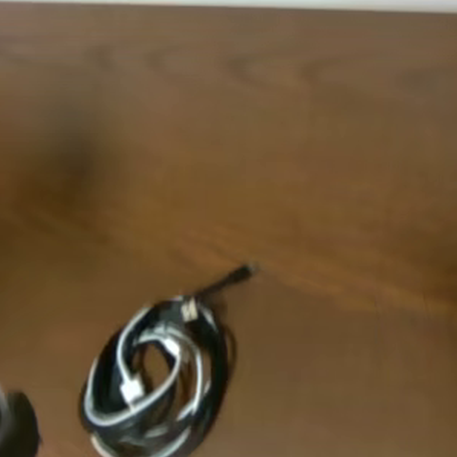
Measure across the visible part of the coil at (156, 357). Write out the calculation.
True size ≈ 10.3 cm
Endpoints: (109, 342), (230, 380)
Apparent size = sqrt((230 - 109)^2 + (380 - 342)^2) = 127 px
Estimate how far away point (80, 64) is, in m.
0.63
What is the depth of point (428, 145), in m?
0.44
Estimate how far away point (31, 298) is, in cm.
45.7
